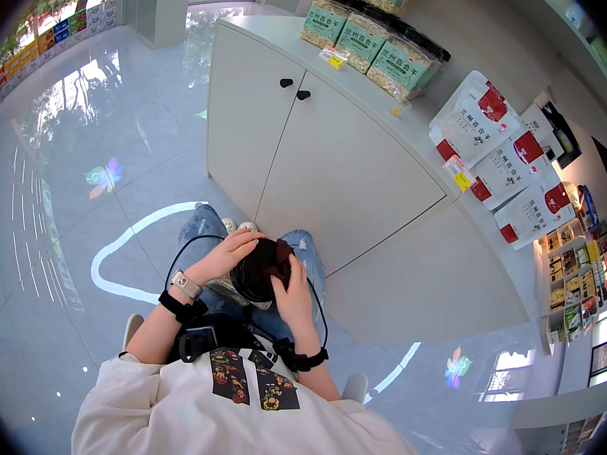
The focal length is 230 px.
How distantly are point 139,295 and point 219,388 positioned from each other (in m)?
0.99

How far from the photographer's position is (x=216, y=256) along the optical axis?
14.19 inches

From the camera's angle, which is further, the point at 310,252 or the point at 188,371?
the point at 310,252

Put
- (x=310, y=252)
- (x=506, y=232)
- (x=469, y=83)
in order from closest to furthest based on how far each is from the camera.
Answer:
(x=469, y=83)
(x=506, y=232)
(x=310, y=252)

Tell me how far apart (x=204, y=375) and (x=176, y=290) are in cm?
14.9

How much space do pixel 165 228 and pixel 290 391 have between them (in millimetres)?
1006

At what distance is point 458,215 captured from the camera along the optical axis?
15.63 inches

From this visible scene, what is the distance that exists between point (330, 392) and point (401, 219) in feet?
1.32

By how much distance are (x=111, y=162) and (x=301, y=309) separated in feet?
4.44

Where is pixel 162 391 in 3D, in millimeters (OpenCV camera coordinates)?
(-180, 208, 200)

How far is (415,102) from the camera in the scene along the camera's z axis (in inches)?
21.25

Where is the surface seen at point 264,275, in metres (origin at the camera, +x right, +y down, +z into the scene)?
(-0.068, 0.085, 0.399)

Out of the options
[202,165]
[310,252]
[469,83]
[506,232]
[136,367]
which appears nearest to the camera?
[136,367]

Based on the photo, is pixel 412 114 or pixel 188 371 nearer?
pixel 188 371

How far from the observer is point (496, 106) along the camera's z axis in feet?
0.98

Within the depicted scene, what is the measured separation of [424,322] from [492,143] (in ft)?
1.99

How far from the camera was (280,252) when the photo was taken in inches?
16.76

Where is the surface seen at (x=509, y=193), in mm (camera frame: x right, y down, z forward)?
(452, -79, 358)

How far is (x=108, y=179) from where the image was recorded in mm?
909

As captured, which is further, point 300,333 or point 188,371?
point 300,333

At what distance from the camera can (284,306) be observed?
0.38m

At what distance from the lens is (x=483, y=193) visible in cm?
40.2

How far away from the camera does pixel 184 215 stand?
1020 mm
